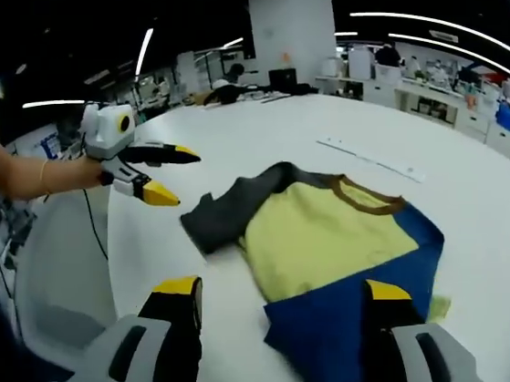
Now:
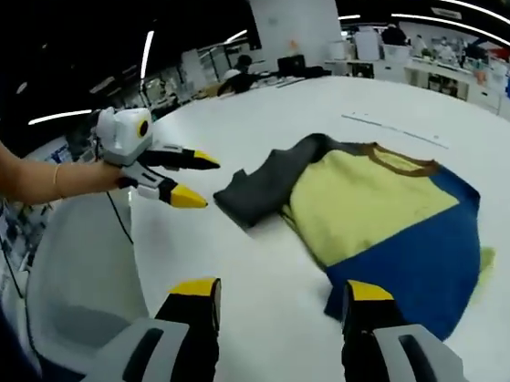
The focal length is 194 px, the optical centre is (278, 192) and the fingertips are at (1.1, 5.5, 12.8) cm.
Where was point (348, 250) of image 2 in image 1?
[290, 290]
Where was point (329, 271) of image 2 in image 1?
[268, 308]
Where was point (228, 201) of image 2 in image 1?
[192, 224]
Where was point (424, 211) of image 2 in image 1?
[377, 256]
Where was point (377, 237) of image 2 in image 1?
[320, 281]
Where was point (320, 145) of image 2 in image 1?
[285, 175]
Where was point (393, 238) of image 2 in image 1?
[336, 284]
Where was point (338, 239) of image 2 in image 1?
[282, 277]
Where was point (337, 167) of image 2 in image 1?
[298, 200]
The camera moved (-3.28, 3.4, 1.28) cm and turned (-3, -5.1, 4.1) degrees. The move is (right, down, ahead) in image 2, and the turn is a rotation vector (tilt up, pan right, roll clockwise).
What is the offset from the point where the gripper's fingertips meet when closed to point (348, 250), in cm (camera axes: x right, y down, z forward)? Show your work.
Match in image 1: (290, 290)
Lens distortion: too large to triangulate
Depth by eye ≈ 17.5 cm
Right of the camera ≈ 6.9 cm
Down from the camera ≈ 5.6 cm
Offset = (right, down, depth) - fingertips = (6.9, 5.6, 17.5) - (1.1, 5.5, 12.8) = (5.8, 0.1, 4.7) cm
Between the fingers? no
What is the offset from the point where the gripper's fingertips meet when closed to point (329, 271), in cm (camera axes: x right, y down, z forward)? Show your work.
Match in image 1: (268, 308)
Lens distortion: too large to triangulate
Depth by eye ≈ 15.2 cm
Right of the camera ≈ 4.4 cm
Down from the camera ≈ 6.7 cm
Offset = (right, down, depth) - fingertips = (4.4, 6.7, 15.2) - (1.1, 5.5, 12.8) = (3.3, 1.2, 2.4) cm
Between the fingers? no
